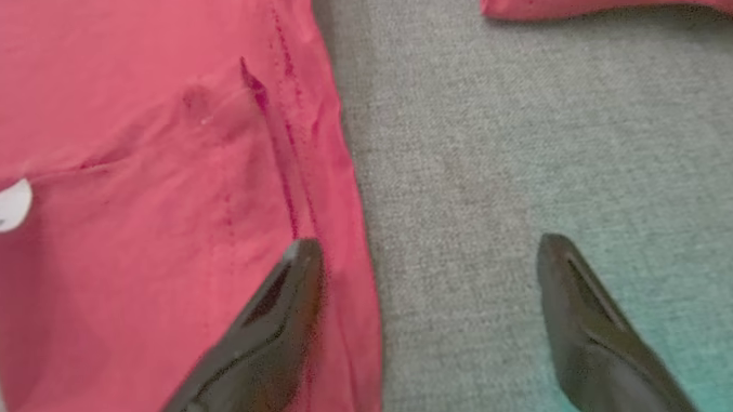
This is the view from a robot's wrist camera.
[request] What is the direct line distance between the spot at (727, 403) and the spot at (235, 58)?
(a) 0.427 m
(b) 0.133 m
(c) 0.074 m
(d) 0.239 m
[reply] (b)
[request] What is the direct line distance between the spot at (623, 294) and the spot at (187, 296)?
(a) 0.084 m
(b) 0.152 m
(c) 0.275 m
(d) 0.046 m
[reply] (a)
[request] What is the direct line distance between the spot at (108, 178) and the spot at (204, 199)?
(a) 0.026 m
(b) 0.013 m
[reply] (a)
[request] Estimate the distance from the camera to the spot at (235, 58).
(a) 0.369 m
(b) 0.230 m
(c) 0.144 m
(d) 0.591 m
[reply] (c)
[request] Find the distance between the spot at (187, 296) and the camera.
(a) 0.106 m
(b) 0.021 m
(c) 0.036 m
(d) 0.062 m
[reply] (a)
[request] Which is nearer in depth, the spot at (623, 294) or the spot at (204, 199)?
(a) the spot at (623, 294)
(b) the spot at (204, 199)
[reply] (a)
